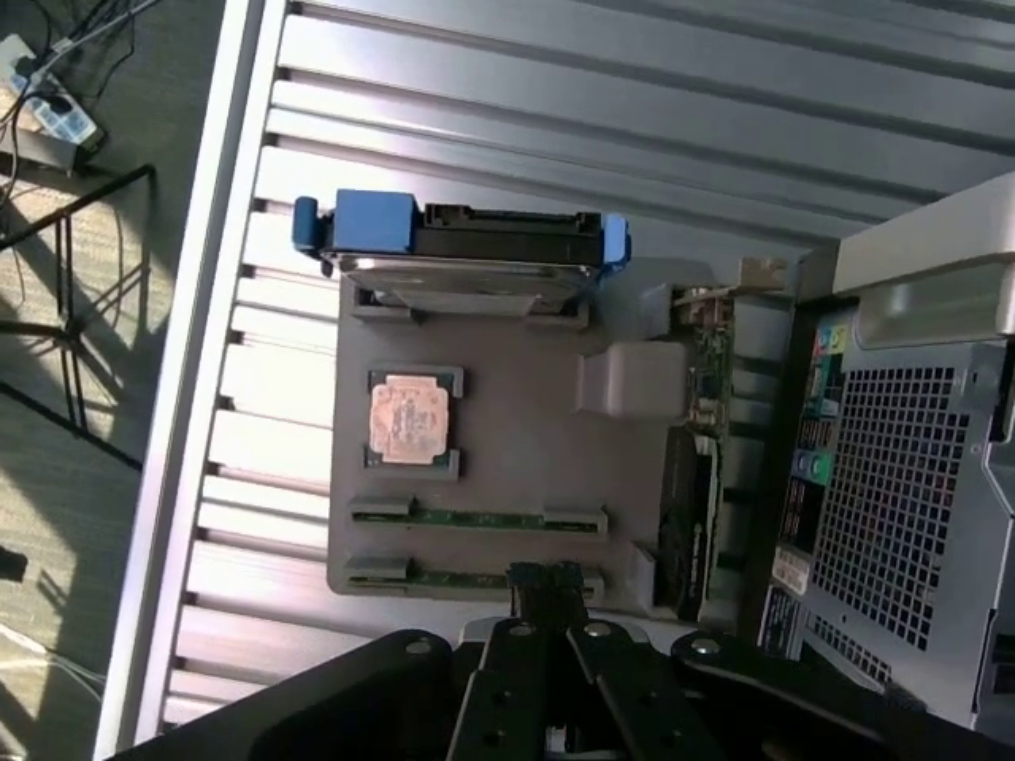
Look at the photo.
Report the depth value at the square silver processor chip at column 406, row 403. 35.0 centimeters
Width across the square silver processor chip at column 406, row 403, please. 4.3 centimeters
